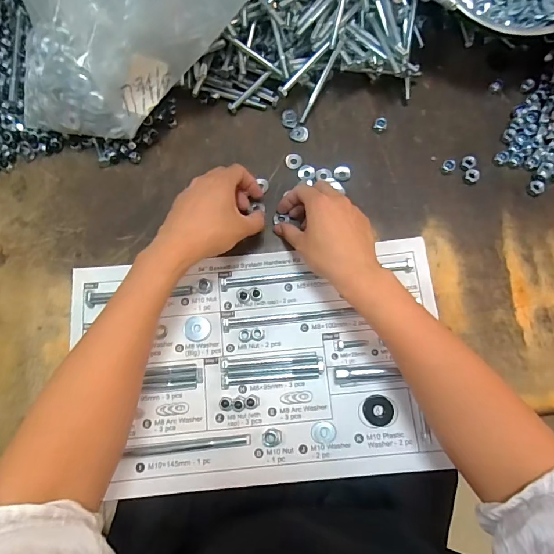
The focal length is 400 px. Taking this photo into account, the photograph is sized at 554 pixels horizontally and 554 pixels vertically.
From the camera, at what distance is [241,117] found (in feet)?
1.655

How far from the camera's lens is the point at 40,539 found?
0.837 ft

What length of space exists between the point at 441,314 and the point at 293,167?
24.2 cm

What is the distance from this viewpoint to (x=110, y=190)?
1.577 feet

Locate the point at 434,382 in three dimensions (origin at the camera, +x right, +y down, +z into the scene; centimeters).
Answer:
(13.2, 8.9, 33.2)

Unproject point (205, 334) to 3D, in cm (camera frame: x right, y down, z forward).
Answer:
(-7.8, 6.4, 43.6)

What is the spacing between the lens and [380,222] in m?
0.467

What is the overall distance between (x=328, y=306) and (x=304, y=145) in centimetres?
20.6

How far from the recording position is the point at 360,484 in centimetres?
44.0

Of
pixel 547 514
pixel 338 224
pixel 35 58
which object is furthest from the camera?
pixel 35 58

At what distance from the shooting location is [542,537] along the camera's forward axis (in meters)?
0.264

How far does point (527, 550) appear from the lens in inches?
10.64

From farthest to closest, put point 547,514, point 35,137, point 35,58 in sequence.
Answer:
point 35,137
point 35,58
point 547,514

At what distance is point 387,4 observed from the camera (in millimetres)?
469

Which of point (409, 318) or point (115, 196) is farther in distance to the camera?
point (115, 196)

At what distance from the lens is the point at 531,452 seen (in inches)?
11.45

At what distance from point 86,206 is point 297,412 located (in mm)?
342

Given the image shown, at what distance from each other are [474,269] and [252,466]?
0.324m

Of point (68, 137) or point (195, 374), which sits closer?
point (195, 374)

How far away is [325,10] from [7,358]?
21.35 inches

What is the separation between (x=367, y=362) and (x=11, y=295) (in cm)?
40.6

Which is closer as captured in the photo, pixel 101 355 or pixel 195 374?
pixel 101 355

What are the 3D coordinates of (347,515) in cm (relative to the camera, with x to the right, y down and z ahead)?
(6.1, 20.8, 34.5)
